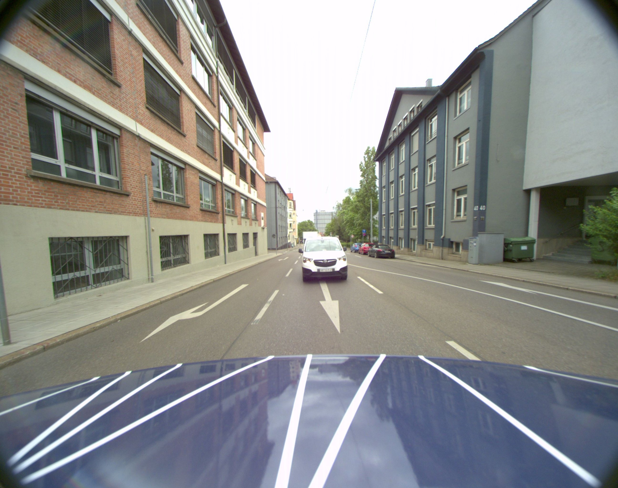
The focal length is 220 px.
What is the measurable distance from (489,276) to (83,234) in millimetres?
15297

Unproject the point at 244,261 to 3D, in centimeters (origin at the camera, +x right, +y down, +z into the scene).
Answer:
(-586, 138, 1939)

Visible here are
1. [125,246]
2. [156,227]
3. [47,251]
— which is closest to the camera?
[47,251]

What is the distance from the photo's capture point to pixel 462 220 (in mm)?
14936

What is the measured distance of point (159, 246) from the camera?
946 cm

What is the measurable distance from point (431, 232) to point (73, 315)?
2141 cm

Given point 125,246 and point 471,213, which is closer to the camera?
point 125,246

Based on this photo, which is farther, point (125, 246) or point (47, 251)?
point (125, 246)

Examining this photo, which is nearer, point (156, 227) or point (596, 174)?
point (156, 227)

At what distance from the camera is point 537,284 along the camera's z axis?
801 centimetres

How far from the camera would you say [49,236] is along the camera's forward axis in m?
5.40

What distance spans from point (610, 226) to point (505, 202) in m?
6.52

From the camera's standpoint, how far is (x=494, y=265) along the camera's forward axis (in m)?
12.8

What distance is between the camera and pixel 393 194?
28178 millimetres

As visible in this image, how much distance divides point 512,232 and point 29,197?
20839mm

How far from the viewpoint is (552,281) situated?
27.6 feet

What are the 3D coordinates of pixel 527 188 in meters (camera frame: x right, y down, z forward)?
(13.01, -3.45, 12.97)

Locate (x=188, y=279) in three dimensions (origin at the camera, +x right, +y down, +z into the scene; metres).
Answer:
(-5.78, 1.55, 10.32)

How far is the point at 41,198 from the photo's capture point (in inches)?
207

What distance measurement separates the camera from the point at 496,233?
13442 millimetres

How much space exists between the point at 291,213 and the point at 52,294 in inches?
2546

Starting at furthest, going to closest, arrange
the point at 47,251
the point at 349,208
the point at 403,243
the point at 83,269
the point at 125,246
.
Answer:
1. the point at 349,208
2. the point at 403,243
3. the point at 125,246
4. the point at 83,269
5. the point at 47,251

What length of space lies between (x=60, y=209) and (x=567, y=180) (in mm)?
20333
